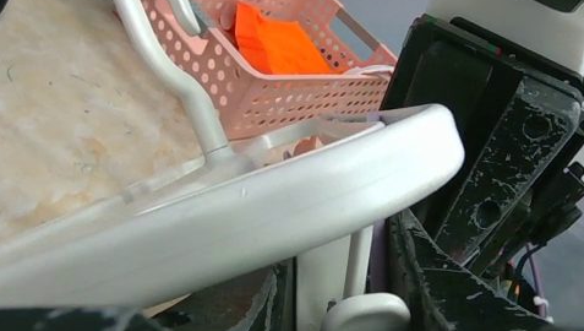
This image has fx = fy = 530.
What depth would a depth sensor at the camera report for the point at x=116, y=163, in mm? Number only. 398
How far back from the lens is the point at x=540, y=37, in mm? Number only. 165
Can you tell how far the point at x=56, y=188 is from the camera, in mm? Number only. 355
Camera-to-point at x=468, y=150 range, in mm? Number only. 170
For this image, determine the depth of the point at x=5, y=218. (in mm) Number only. 321
